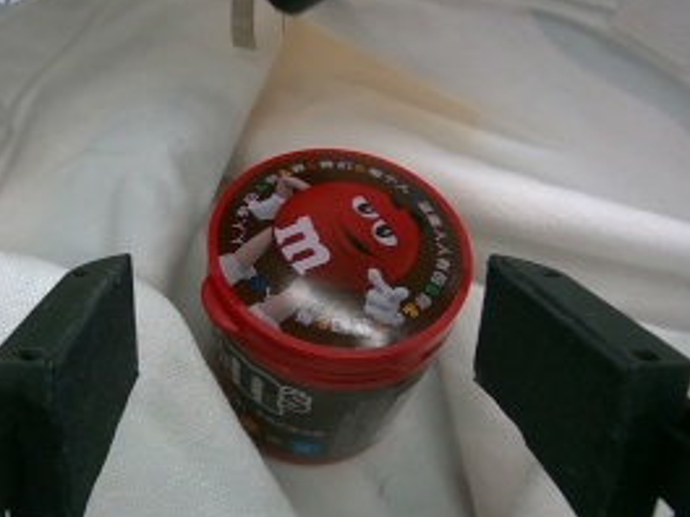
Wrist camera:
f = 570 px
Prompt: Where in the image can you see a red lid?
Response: (333, 301)

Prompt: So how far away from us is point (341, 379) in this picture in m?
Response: 0.13 m.

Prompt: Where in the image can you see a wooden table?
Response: No wooden table visible.

